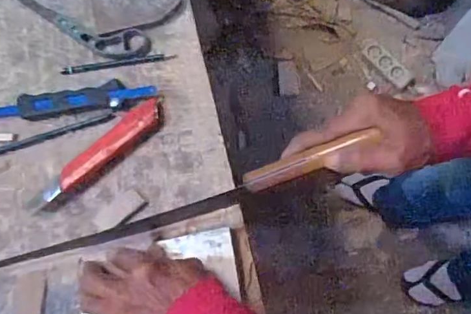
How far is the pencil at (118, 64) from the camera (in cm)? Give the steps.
Opposite edges: (60, 72), (177, 55)
Actual size across the line of sight ~ 14.0 cm
Size in the image = sqrt((177 - 60)**2 + (72 - 55)**2) = 118 px
Focal length ~ 460 px
Distance from the camera = focal length * actual size / size in the image = 460 * 14.0 / 118 = 54.6 cm
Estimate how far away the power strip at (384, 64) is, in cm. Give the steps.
Opposite edges: (363, 41), (408, 83)
Actual size across the line of sight ~ 17.7 cm
Size in the image = sqrt((408 - 363)**2 + (83 - 41)**2) = 62 px
Distance from the camera = focal length * actual size / size in the image = 460 * 17.7 / 62 = 131.3 cm
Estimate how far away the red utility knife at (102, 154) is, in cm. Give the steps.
Opposite edges: (30, 209), (160, 101)
Actual size across the line of sight ~ 18.6 cm
Size in the image = sqrt((160 - 30)**2 + (209 - 101)**2) = 169 px
Distance from the camera = focal length * actual size / size in the image = 460 * 18.6 / 169 = 50.6 cm
